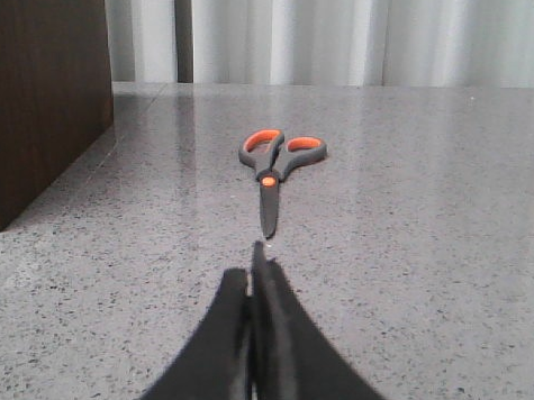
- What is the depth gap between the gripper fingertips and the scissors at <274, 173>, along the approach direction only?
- 31.8 centimetres
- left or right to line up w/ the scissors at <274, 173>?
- right
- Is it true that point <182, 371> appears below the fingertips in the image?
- yes
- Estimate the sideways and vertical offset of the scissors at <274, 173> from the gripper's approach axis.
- 1.9 centimetres to the right / 9.9 centimetres down
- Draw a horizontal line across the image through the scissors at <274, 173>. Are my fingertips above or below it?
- below
